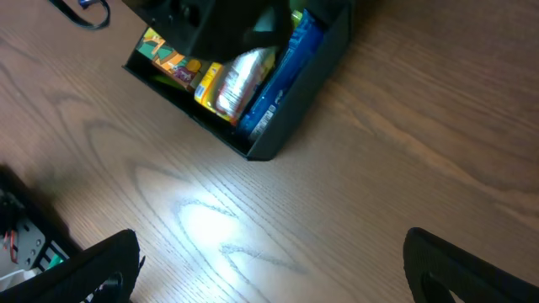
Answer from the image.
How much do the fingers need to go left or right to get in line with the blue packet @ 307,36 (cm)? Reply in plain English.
Looks like 4.3 cm to the right.
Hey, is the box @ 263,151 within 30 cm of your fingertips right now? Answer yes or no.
Yes.
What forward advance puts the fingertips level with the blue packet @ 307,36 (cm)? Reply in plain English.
Around 25.4 cm to go.
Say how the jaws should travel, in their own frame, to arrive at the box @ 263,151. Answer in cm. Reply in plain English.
Move 0.6 cm to the left, 5.7 cm down and 20.4 cm forward.
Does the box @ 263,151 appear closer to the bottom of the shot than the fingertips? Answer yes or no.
No.
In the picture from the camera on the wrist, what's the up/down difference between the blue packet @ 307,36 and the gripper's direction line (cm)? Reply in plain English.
You need 6.0 cm up.
